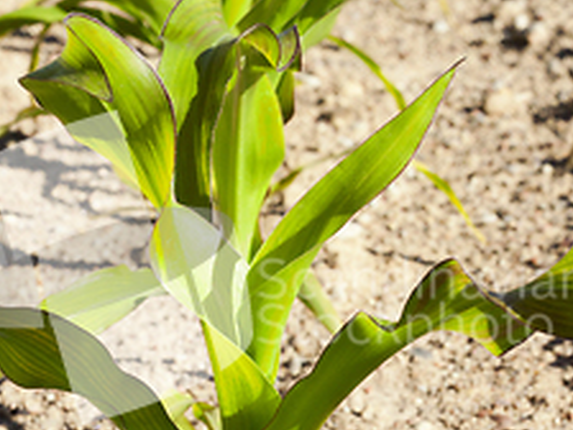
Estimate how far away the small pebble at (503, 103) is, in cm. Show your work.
Edges: (482, 102), (520, 102)
Physical size ≈ 9.1 cm
Apparent size = 520 − 482 = 38 px
Focal length ≈ 970 px
Depth = focal length × physical size ÷ apparent size = 970 × 9.1 ÷ 38 = 232.3 cm
